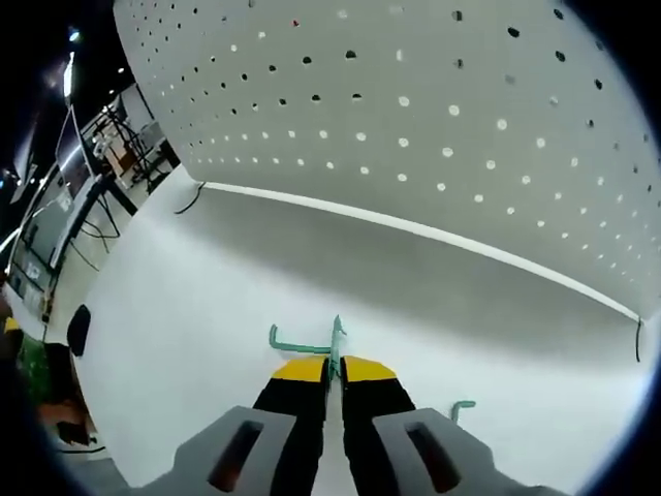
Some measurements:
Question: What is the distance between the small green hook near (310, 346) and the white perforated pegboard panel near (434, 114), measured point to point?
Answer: About 5.9 in.

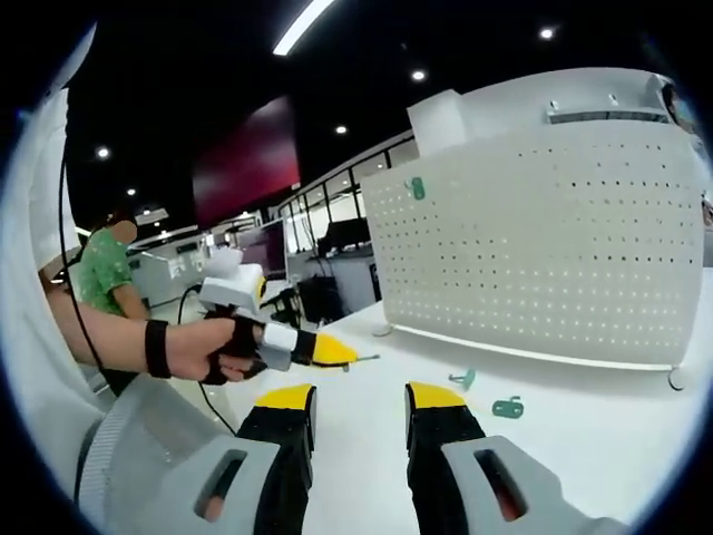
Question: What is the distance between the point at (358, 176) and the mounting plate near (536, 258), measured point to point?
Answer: About 187.0 in.

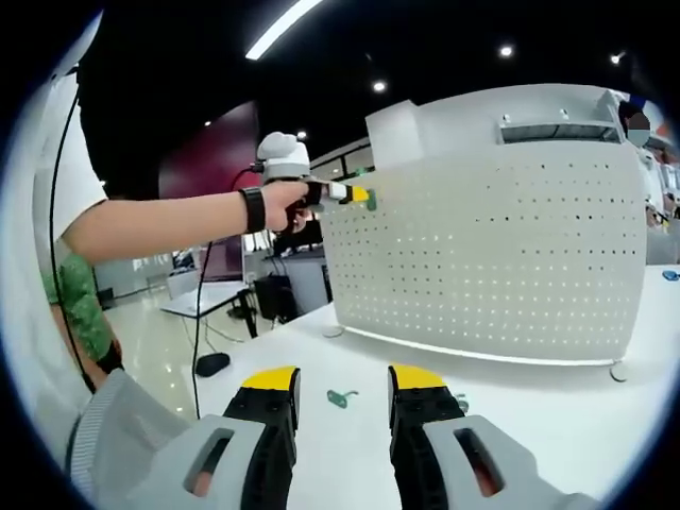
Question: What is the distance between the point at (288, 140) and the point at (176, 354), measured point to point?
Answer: About 109.9 in.

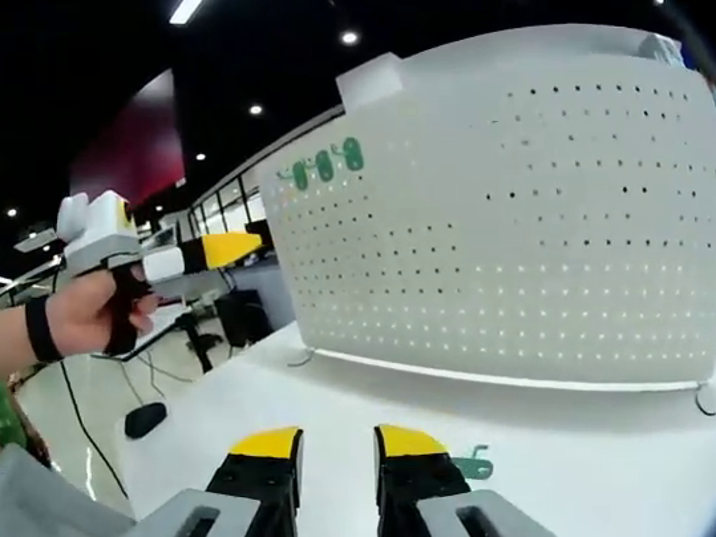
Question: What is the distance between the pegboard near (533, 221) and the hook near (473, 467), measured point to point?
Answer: About 9.5 in.

